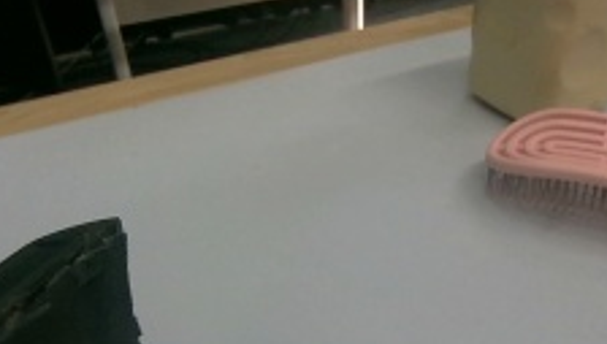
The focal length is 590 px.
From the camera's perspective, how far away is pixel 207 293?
0.27 meters

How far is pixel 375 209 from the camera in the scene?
0.31m

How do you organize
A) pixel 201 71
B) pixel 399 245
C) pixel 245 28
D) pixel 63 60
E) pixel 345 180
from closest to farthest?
pixel 399 245
pixel 345 180
pixel 201 71
pixel 63 60
pixel 245 28

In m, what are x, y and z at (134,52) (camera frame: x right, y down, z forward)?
(-0.579, -0.407, 2.144)

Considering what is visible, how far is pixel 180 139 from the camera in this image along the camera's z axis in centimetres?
38.5

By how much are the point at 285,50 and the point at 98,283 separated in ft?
1.66

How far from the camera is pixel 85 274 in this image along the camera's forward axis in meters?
0.08

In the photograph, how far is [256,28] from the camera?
7.450 feet

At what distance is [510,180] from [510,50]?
9.7cm

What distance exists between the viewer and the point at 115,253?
0.09m

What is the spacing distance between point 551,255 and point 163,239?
0.19 meters

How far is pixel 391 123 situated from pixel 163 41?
1935 mm

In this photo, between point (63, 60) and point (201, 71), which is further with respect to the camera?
point (63, 60)

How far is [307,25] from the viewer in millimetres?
2235

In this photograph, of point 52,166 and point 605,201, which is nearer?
point 605,201

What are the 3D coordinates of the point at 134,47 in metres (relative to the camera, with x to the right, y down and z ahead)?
(-0.583, -0.429, 2.161)

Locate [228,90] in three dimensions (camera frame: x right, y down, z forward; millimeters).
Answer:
(-53, -58, 444)

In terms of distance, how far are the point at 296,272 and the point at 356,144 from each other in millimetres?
121

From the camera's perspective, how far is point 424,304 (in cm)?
25.2

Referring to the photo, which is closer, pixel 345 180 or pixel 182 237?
pixel 182 237

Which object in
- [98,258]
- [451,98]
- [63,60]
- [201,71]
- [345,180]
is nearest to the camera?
[98,258]

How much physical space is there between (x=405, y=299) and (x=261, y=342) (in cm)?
6.6

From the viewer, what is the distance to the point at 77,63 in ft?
6.70
